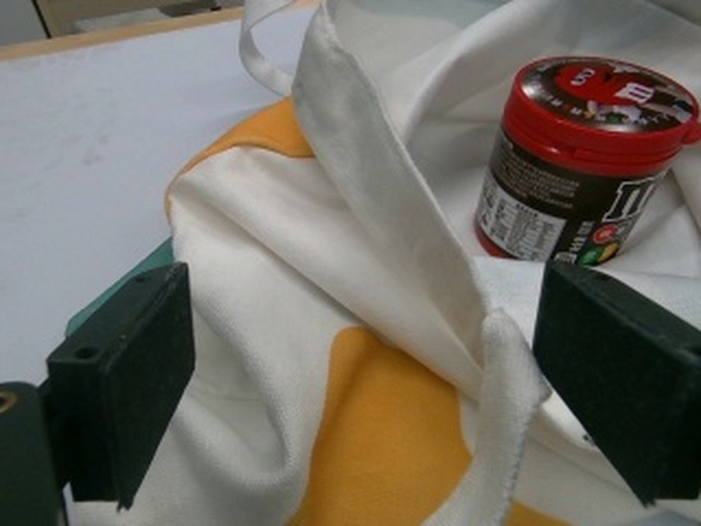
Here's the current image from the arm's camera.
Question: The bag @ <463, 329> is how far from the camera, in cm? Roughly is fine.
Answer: Its depth is about 13 centimeters.

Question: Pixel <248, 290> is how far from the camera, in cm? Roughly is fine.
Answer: Its depth is about 15 centimeters.

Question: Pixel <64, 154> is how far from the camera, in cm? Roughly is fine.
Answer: Its depth is about 27 centimeters.

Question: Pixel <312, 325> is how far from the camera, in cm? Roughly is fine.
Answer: Its depth is about 15 centimeters.

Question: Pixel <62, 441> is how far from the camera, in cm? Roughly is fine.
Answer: Its depth is about 6 centimeters.

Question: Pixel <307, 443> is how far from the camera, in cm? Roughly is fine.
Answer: Its depth is about 12 centimeters.

